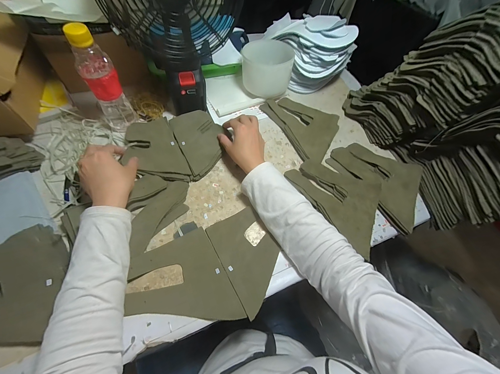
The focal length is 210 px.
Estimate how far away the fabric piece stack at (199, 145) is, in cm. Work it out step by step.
Edge pixels: (176, 116), (202, 178)
Real span ≈ 14.4 cm
Span in pixels = √((202 − 176)² + (178 − 116)²) = 67 px
Depth = focal length × real span / span in pixels = 210 × 14.4 / 67 = 45.1 cm
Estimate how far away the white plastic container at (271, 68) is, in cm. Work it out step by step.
Edge pixels: (266, 38), (266, 99)
Real span ≈ 15.1 cm
Span in pixels = 99 − 38 = 61 px
Depth = focal length × real span / span in pixels = 210 × 15.1 / 61 = 52.0 cm
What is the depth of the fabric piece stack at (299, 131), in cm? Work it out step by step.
Edge pixels: (259, 107), (336, 134)
Real span ≈ 19.7 cm
Span in pixels = √((336 − 259)² + (134 − 107)²) = 82 px
Depth = focal length × real span / span in pixels = 210 × 19.7 / 82 = 50.5 cm
